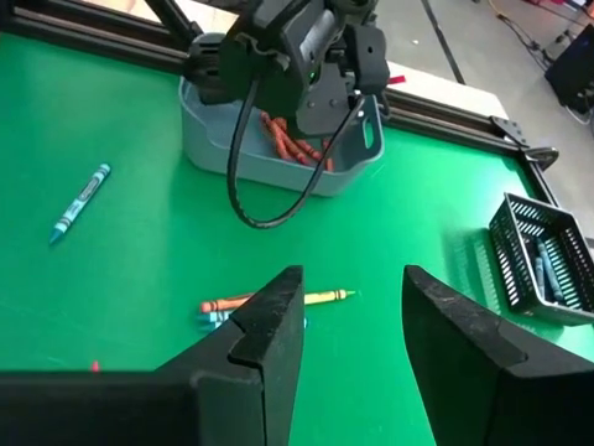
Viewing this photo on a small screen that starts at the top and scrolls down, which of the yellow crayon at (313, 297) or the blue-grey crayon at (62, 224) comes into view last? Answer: The yellow crayon.
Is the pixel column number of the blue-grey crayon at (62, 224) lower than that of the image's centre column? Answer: Yes.
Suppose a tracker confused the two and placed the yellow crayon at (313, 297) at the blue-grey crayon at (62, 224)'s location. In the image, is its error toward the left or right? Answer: Left.
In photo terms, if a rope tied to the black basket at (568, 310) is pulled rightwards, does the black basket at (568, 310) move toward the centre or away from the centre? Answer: Away from the centre.
